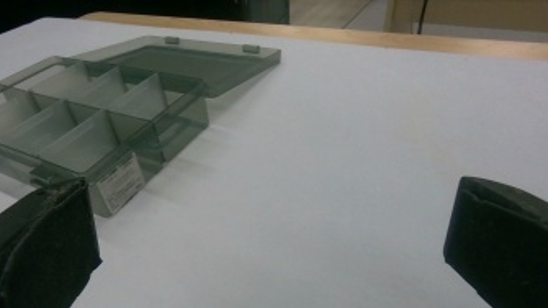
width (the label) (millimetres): 34
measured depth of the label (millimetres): 240
